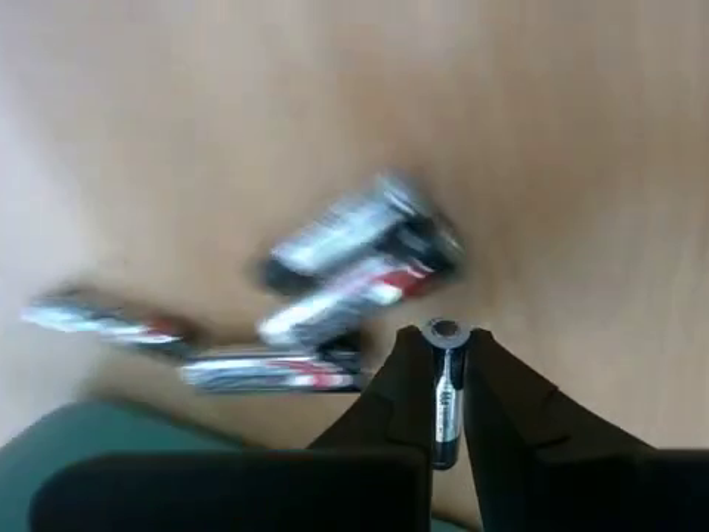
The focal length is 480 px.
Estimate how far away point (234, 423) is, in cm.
15.3
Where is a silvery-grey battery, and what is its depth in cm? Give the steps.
Location: (356, 222)
Endpoints: (327, 213), (353, 256)
Apparent span = √((353 − 327)² + (256 − 213)²) = 50 px
True span ≈ 1.0 cm
Distance = focal length × true span / apparent span = 480 × 1.0 / 50 = 9.6 cm
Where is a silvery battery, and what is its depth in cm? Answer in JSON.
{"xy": [418, 256], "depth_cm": 9.8}
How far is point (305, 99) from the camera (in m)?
0.094
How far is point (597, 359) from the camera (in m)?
0.114
